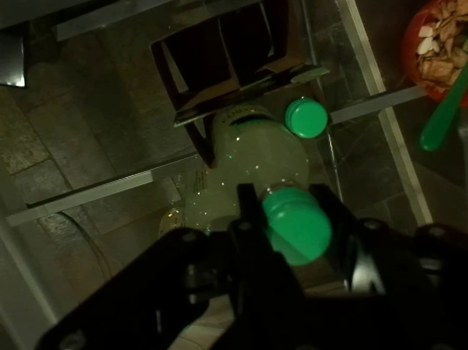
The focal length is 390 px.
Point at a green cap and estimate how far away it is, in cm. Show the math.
Location: (298, 232)
Opposite edges: (279, 190), (313, 259)
Size in the image = sqrt((313 - 279)^2 + (259 - 190)^2) = 77 px
Real size ≈ 2.8 cm
Distance from the camera = focal length * real size / size in the image = 390 * 2.8 / 77 = 14.2 cm
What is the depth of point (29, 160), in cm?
122.8
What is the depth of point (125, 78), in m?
1.16
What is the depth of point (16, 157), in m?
1.22
